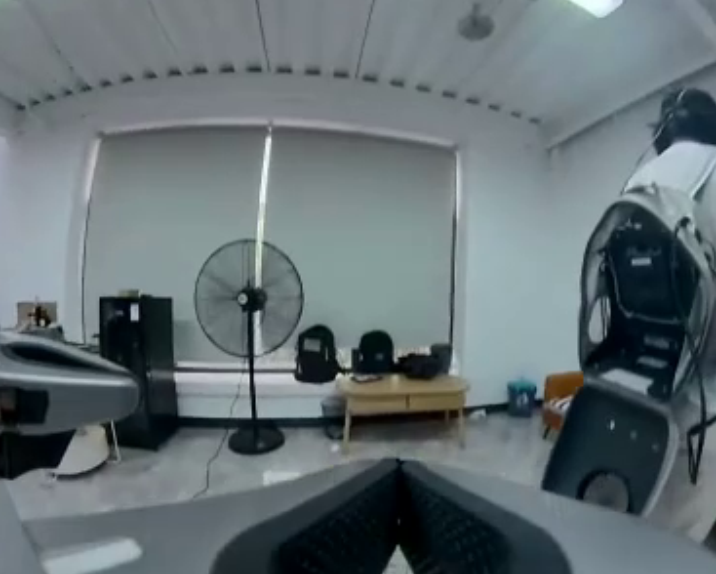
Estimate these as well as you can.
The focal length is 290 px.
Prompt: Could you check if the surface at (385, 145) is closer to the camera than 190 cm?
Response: no

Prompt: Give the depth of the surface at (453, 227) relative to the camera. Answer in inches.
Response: Estimated at 102.5 in.

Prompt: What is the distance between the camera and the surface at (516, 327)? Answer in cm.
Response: Roughly 240.7 cm from the viewpoint.

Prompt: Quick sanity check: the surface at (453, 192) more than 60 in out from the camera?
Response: yes

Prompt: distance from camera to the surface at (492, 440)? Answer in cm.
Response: 186.5 cm from the camera.

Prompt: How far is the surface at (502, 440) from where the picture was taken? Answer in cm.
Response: About 184.0 cm.

